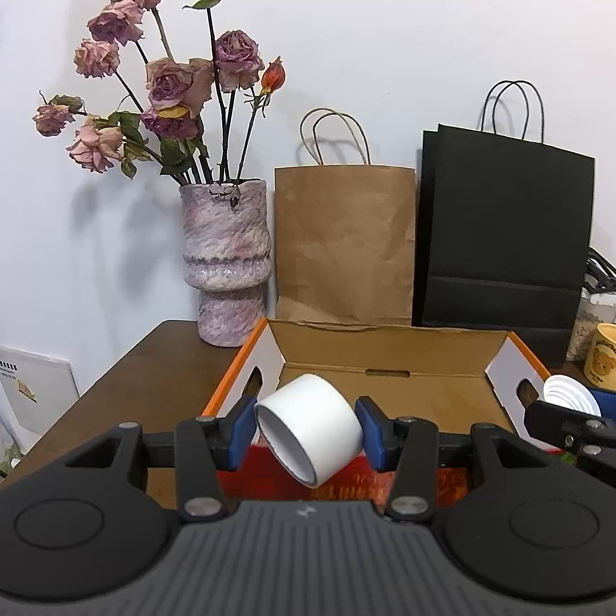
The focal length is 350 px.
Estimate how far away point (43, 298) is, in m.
0.688
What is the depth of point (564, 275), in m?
0.406
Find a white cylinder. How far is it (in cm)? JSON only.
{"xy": [308, 424], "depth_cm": 12.2}
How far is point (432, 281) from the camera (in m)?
0.443
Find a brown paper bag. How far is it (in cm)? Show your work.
Pixel: (345, 221)
Opposite edges: (275, 214), (414, 217)
Apparent span = √((414 - 275)² + (217 - 214)²) = 139 px
Physical span ≈ 20.4 cm
Depth = focal length · physical span / apparent span = 350 · 20.4 / 139 = 51.4 cm
